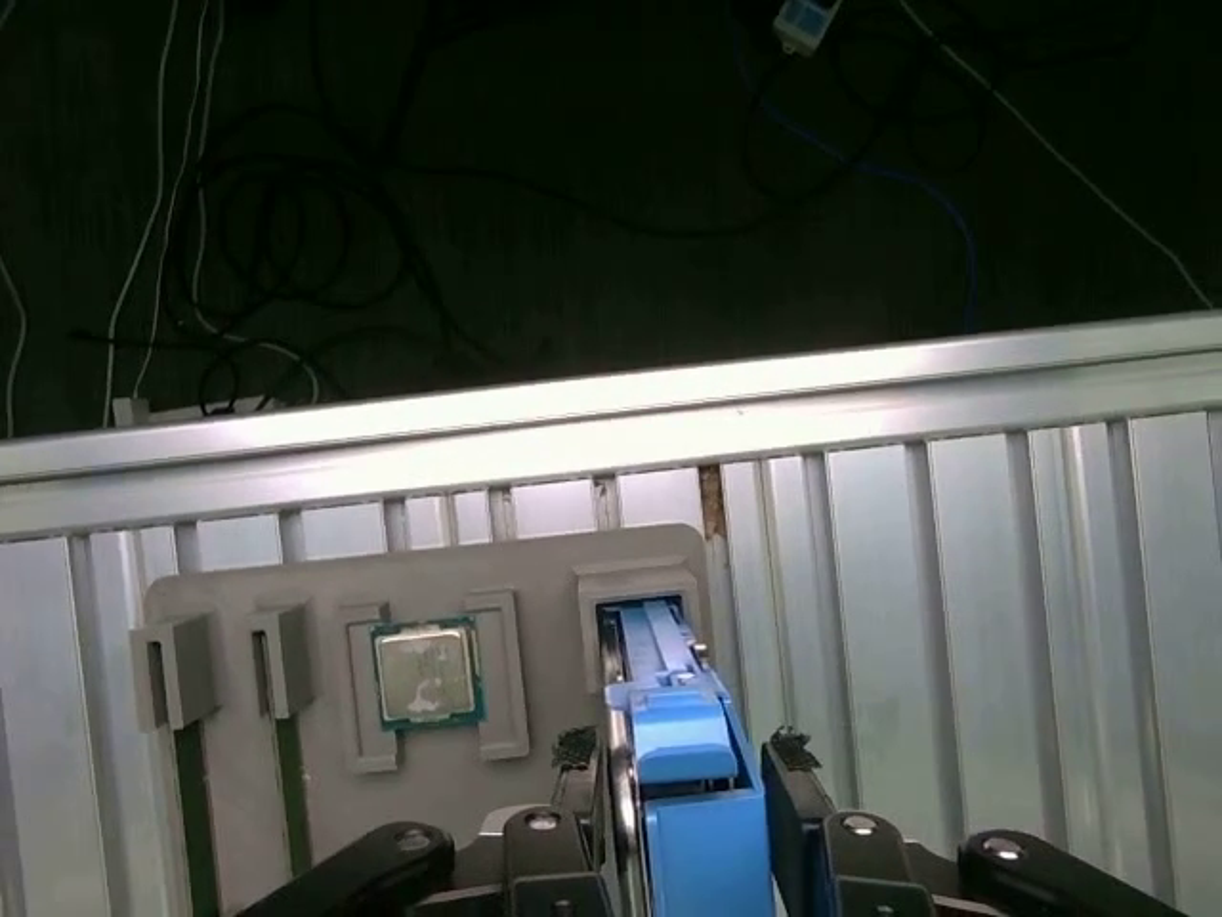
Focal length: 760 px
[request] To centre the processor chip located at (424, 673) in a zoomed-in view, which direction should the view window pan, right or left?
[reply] Left.
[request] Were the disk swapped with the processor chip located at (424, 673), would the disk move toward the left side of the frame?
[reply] Yes.
